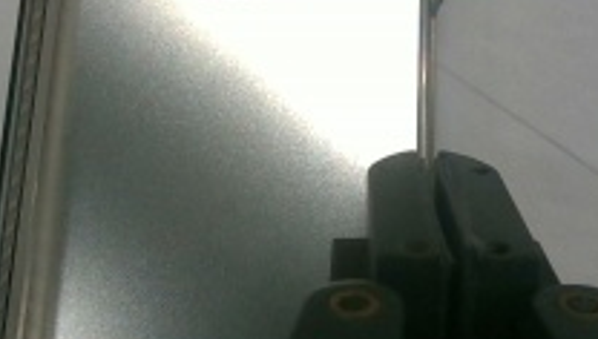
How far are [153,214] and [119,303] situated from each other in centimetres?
1.5

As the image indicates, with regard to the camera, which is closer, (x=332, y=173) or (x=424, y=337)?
(x=424, y=337)

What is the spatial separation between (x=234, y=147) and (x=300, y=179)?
0.01 m

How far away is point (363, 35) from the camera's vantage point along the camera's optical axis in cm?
10.5

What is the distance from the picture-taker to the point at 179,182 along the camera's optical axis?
0.348 ft

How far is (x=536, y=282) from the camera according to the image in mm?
72

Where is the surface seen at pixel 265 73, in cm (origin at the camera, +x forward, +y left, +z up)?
(10.8, 0.5, 1.6)

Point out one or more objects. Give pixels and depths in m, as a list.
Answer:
- case (194, 119): 0.108 m

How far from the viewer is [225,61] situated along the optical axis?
10.9 cm

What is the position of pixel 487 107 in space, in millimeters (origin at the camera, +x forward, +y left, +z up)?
(119, -37, 12)

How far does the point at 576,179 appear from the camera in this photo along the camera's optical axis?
0.11 m

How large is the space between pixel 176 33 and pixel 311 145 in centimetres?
3.2

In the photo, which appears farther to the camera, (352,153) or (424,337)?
(352,153)

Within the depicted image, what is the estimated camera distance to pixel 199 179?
0.347 feet

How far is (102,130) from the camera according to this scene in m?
0.11

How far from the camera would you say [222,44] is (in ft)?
0.36
